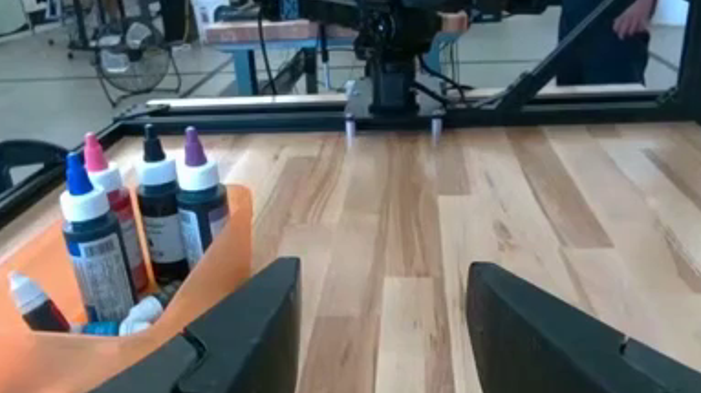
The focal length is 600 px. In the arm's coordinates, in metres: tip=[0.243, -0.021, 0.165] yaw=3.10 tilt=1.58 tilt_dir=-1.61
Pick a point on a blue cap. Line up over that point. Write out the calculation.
Blue cap: at (74, 165)
Spot straight below the gripper: below the image
Offset right in the image ≈ -0.178 m
Offset up in the image ≈ 0.250 m
Image right, in the arm's axes = (cos(yaw), sin(yaw)) = (cos(3.10), sin(3.10)) = (-0.999, 0.042)
Image up, in the arm's axes = (-sin(yaw), cos(yaw)) = (-0.042, -0.999)
Move = offset right · image right + offset up · image up = -0.178 · (-0.999, 0.042) + 0.250 · (-0.042, -0.999) = (0.167, -0.257) m
Target = tip + move = (0.243, -0.021) + (0.167, -0.257) = (0.410, -0.278) m
Distance to move = √(0.167² + (-0.257)²) = 0.306 m
Lined up to begin with (within 0.02 m)? 0.306 ≥ 0.02, so no
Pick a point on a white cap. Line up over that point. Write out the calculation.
White cap: at (86, 207)
Spot straight below the gripper: below the image
Offset right in the image ≈ -0.172 m
Offset up in the image ≈ 0.244 m
Image right, in the arm's axes = (cos(yaw), sin(yaw)) = (cos(3.10), sin(3.10)) = (-0.999, 0.042)
Image up, in the arm's axes = (-sin(yaw), cos(yaw)) = (-0.042, -0.999)
Move = offset right · image right + offset up · image up = -0.172 · (-0.999, 0.042) + 0.244 · (-0.042, -0.999) = (0.162, -0.251) m
Target = tip + move = (0.243, -0.021) + (0.162, -0.251) = (0.405, -0.272) m
Distance to move = √(0.162² + (-0.251)²) = 0.299 m
Lined up to begin with (within 0.02 m)? 0.299 ≥ 0.02, so no
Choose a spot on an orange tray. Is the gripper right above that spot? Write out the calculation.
Orange tray: at (30, 366)
Spot straight below the gripper: below the image
Offset right in the image ≈ -0.176 m
Offset up in the image ≈ 0.156 m
Image right, in the arm's axes = (cos(yaw), sin(yaw)) = (cos(3.10), sin(3.10)) = (-0.999, 0.042)
Image up, in the arm's axes = (-sin(yaw), cos(yaw)) = (-0.042, -0.999)
Move = offset right · image right + offset up · image up = -0.176 · (-0.999, 0.042) + 0.156 · (-0.042, -0.999) = (0.169, -0.163) m
Target = tip + move = (0.243, -0.021) + (0.169, -0.163) = (0.412, -0.184) m
Distance to move = √(0.169² + (-0.163)²) = 0.235 m
Lined up (within 0.02 m)? 0.235 ≥ 0.02, so no
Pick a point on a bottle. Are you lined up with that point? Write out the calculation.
Bottle: at (94, 245)
Spot straight below the gripper: below the image
Offset right in the image ≈ -0.171 m
Offset up in the image ≈ 0.241 m
Image right, in the arm's axes = (cos(yaw), sin(yaw)) = (cos(3.10), sin(3.10)) = (-0.999, 0.042)
Image up, in the arm's axes = (-sin(yaw), cos(yaw)) = (-0.042, -0.999)
Move = offset right · image right + offset up · image up = -0.171 · (-0.999, 0.042) + 0.241 · (-0.042, -0.999) = (0.161, -0.248) m
Target = tip + move = (0.243, -0.021) + (0.161, -0.248) = (0.404, -0.269) m
Distance to move = √(0.161² + (-0.248)²) = 0.296 m
Lined up (within 0.02 m)? 0.296 ≥ 0.02, so no
